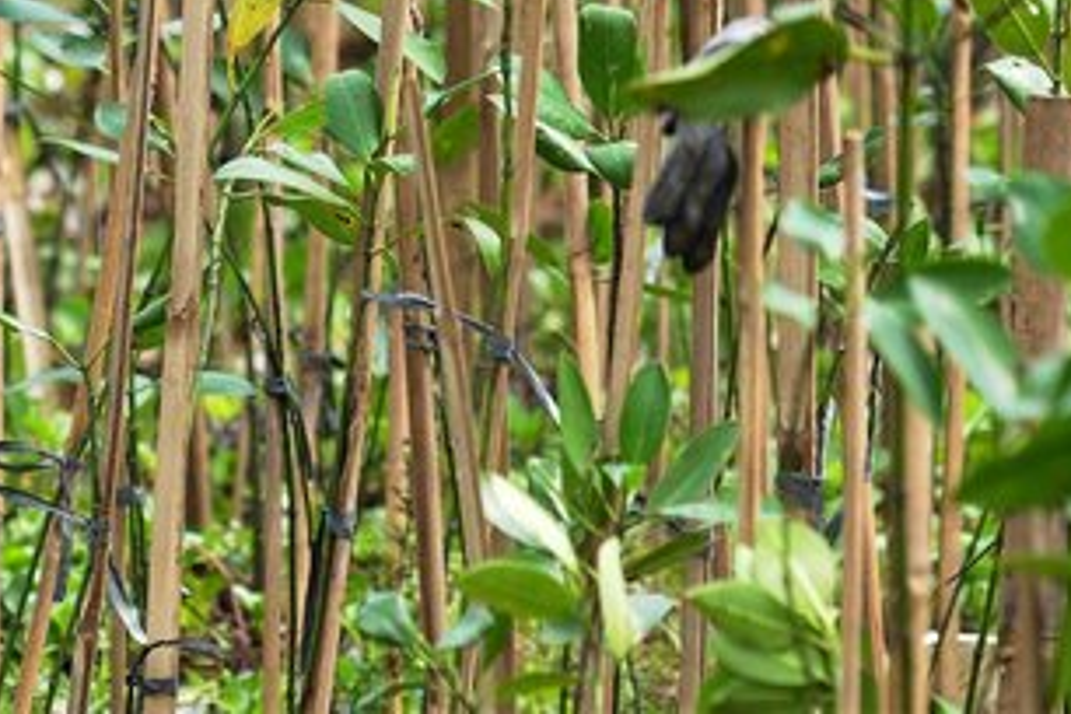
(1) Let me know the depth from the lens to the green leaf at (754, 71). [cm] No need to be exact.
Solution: The camera is 198 centimeters from the green leaf at (754, 71).
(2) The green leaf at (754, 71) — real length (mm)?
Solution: About 99 millimeters.
